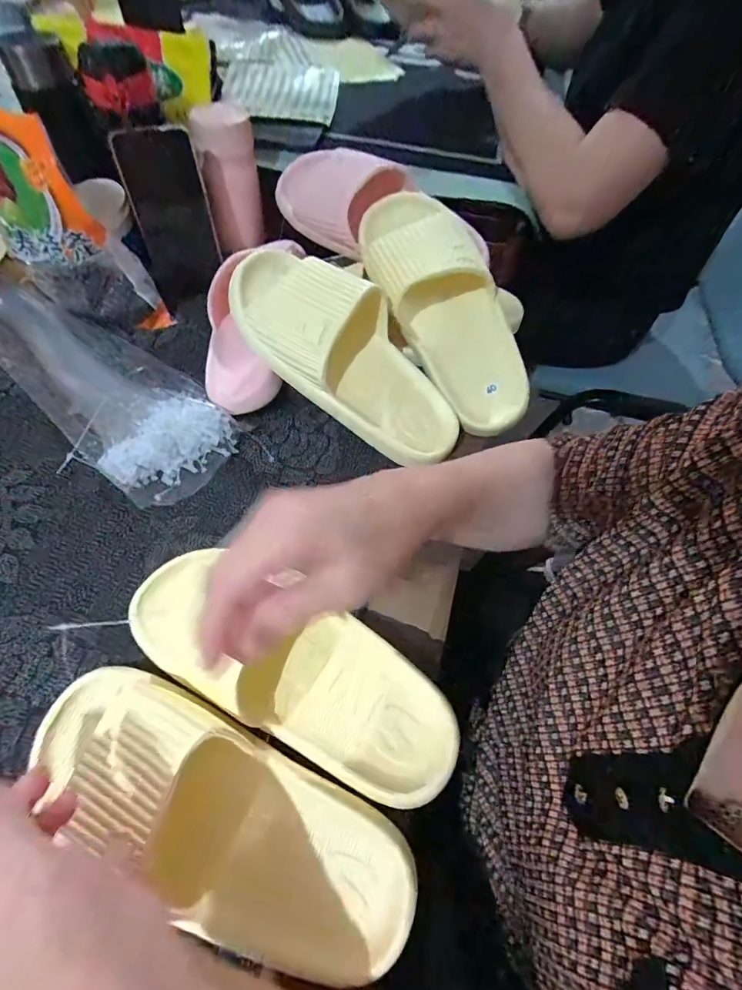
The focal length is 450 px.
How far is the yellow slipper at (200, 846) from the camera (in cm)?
26.1
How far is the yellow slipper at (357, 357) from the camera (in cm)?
42.7
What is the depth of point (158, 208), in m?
0.495
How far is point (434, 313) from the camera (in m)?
0.420
